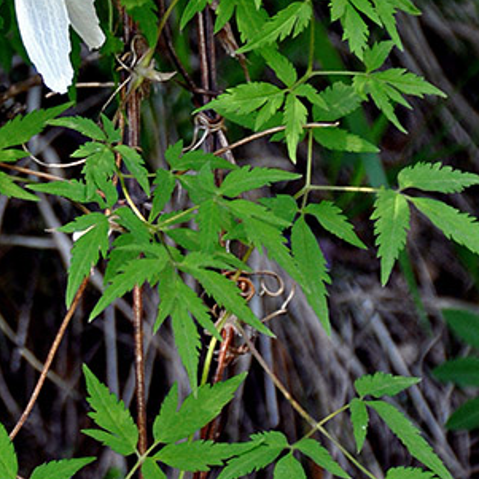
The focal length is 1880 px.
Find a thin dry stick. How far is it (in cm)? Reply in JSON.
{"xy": [48, 362], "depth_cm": 37.5}
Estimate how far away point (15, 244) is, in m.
0.550
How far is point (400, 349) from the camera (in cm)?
55.9
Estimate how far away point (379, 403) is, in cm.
36.1
